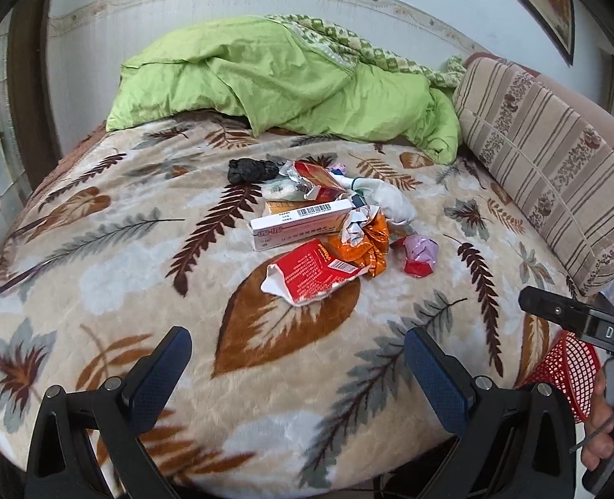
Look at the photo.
> Work out how far the crumpled green duvet at <283, 89> is from the camera's viewpoint. Report lengths in millimetres. Just the number.
509
> Of the spot at <284, 294> and the leaf-patterned beige plush blanket at <299, 351>, which one is farther from the camera?
spot at <284, 294>
> Is the spot at <421, 456> less than 90 mm out from the lens?
no
> Between the crumpled green duvet at <283, 89> and the spot at <502, 346>, what's the distance? Report lengths in millimetres. Just the number.
649
> quick check: the spot at <502, 346> or the spot at <298, 440> closer to cam?
spot at <298, 440>
